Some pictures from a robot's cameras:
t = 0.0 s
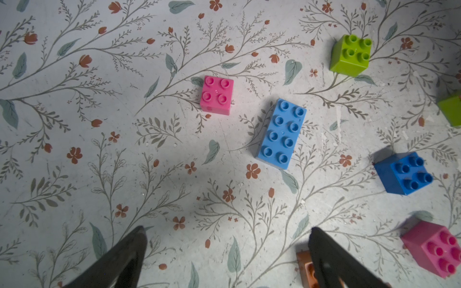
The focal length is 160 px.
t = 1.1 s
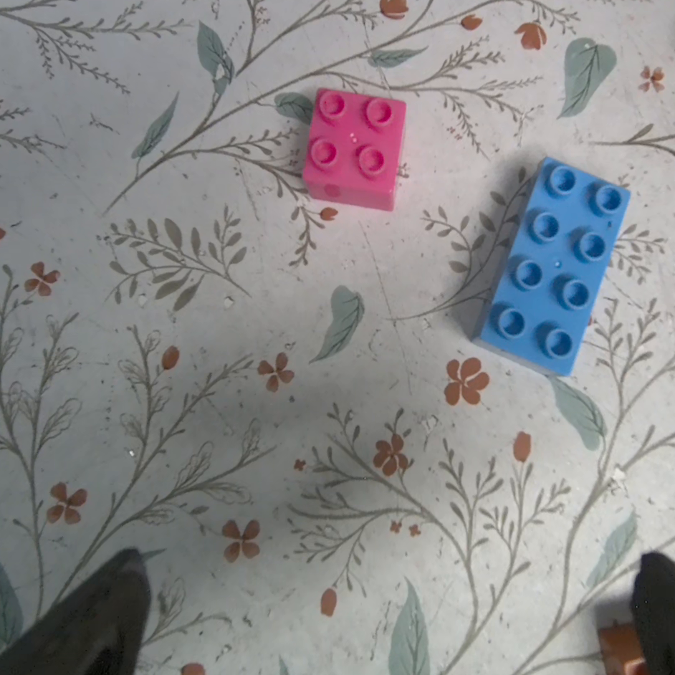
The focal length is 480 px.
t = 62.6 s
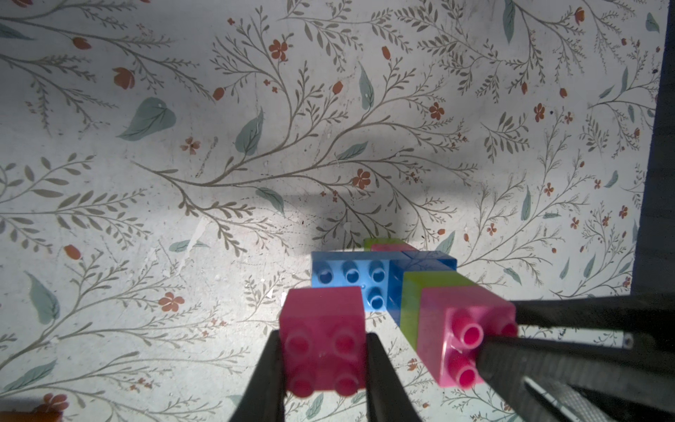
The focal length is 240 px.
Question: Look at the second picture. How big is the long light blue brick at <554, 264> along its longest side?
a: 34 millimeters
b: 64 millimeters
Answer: b

